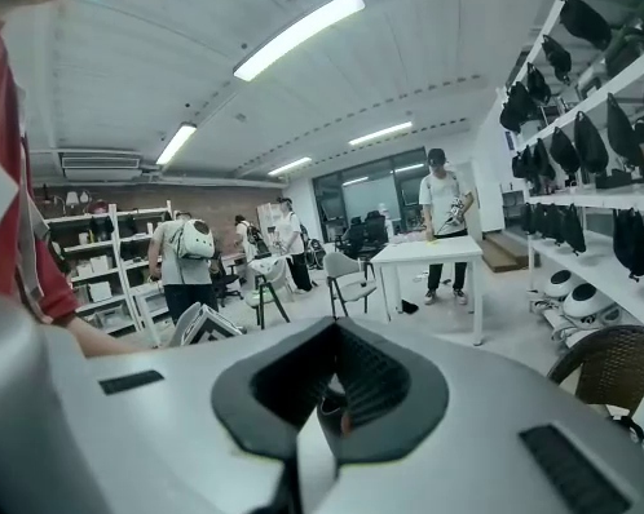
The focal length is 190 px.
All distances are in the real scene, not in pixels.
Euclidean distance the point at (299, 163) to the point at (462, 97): 12 ft
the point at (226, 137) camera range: 9 ft
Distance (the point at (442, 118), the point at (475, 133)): 3 ft
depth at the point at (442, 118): 10 ft
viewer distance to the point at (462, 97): 7 ft
